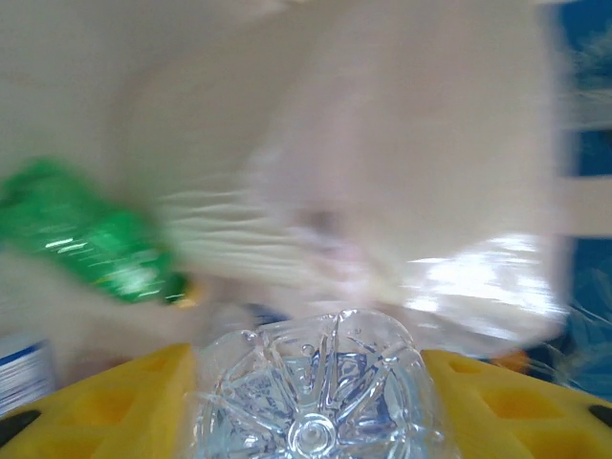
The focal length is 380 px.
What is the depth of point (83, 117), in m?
0.286
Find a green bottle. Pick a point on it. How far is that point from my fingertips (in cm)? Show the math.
Where the fingertips would meet: at (312, 368), depth ≈ 9.4 cm
Green bottle: at (54, 215), depth ≈ 21.9 cm
Forward = object depth − fingertip depth = 21.9 − 9.4 = 12.5 cm
Right of the fingertips ≈ -15.0 cm
Down from the fingertips ≈ -4.3 cm
Total distance = √(forward² + right² + down²) = √(12.5² + (-15.0)² + (-4.3)²) = 20.0 cm
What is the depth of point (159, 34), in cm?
34.5
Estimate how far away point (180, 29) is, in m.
0.366
